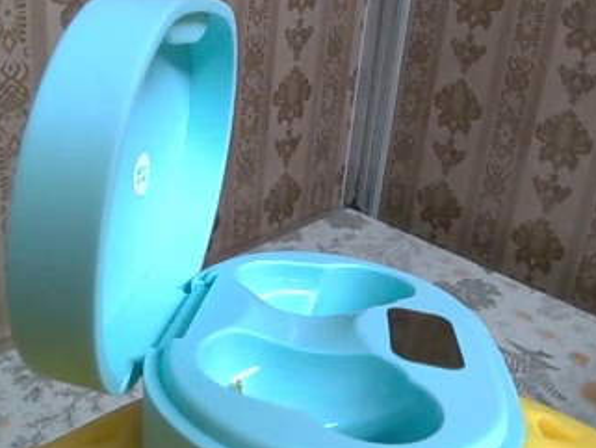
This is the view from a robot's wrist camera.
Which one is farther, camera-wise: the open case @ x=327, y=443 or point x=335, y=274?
Point x=335, y=274

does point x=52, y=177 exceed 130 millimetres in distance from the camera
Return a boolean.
False

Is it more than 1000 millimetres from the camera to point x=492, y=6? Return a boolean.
False

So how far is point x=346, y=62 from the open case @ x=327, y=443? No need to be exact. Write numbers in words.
Eight hundred eighty-six millimetres

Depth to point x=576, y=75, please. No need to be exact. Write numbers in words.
Seven hundred eighty-six millimetres

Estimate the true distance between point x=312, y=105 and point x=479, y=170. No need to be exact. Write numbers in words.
Two hundred twenty-five millimetres

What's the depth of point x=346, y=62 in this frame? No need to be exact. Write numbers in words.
Nine hundred seventeen millimetres

